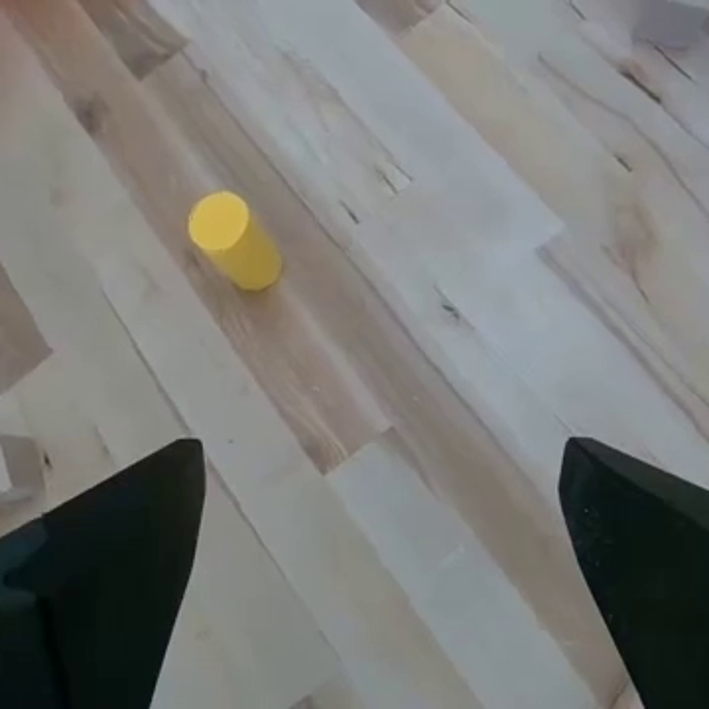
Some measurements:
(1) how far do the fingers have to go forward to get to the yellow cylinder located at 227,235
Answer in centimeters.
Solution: ~19.7 cm
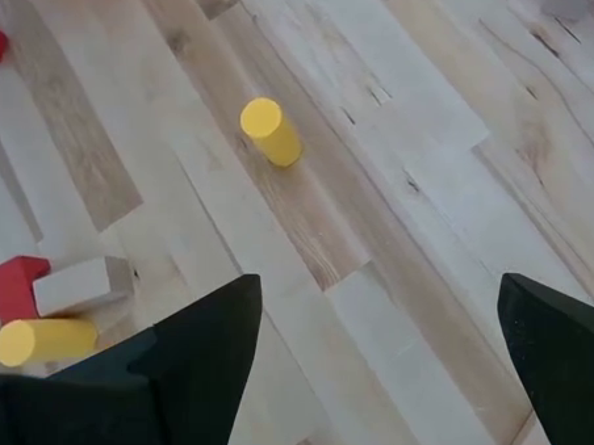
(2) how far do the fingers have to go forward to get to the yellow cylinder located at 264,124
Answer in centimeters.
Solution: ~19.8 cm
